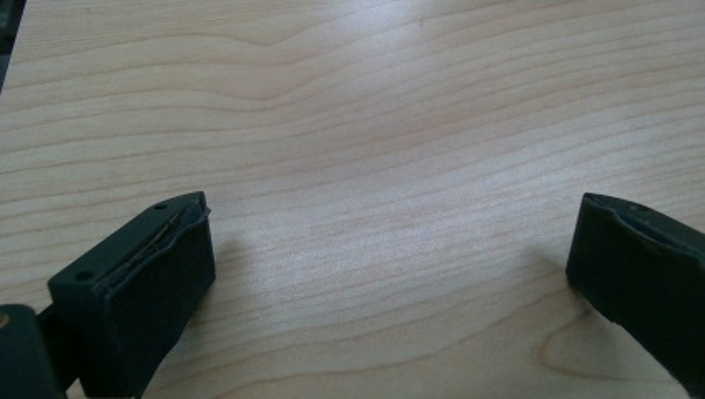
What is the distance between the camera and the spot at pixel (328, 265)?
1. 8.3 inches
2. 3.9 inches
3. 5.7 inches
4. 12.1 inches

2. 3.9 inches

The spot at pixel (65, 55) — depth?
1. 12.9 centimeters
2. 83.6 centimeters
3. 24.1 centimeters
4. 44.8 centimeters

1. 12.9 centimeters

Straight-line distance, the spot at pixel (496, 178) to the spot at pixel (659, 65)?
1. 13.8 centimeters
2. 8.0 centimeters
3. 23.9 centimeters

2. 8.0 centimeters

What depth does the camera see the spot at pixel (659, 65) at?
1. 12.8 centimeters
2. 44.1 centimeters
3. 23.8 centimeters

1. 12.8 centimeters

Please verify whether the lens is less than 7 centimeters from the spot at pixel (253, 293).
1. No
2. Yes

1. No

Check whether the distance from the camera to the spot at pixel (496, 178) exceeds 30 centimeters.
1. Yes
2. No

2. No

